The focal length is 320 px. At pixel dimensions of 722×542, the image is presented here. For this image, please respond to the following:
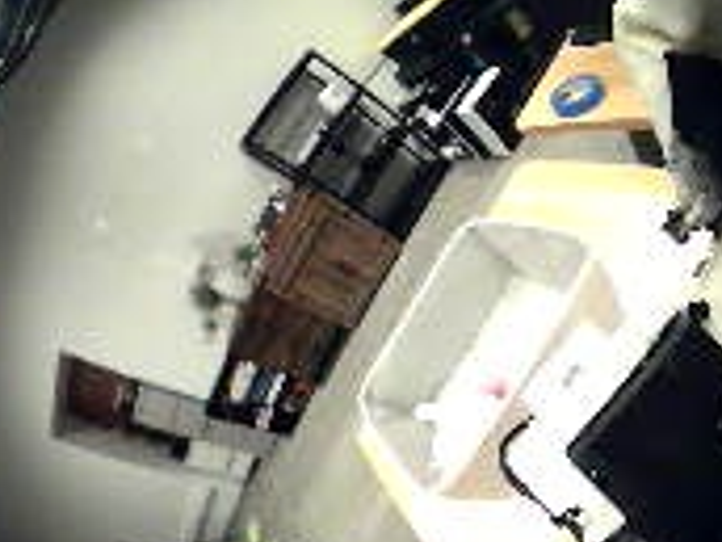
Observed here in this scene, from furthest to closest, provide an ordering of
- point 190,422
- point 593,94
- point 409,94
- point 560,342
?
point 409,94 → point 190,422 → point 593,94 → point 560,342

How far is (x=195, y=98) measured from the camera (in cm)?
215.5

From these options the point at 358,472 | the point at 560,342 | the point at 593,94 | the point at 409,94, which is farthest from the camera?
the point at 409,94

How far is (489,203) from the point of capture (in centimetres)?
190.6

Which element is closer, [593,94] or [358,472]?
[593,94]

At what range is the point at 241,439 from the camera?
264.0cm

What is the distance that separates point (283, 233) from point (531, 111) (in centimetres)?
182.4

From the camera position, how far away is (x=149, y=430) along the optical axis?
2.536 meters

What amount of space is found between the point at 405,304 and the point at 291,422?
158.5 centimetres

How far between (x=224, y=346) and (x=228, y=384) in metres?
0.327

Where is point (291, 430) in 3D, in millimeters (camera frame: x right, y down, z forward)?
(-678, 1423, 2665)

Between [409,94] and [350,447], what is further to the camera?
[409,94]

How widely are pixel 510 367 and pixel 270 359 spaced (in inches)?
88.88

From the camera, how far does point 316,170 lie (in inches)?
101.80

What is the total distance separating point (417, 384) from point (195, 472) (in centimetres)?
340.5

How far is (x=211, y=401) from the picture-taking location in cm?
241.6

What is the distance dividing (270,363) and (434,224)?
1.636 meters

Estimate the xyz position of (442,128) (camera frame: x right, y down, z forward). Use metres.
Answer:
(0.592, -1.131, 2.391)

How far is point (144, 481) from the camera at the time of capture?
2.498m

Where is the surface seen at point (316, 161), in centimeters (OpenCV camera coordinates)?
(-36.0, -88.0, 258.4)

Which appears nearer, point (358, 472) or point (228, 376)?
point (358, 472)

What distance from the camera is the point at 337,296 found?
7.990 feet

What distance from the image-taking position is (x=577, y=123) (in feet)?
1.725
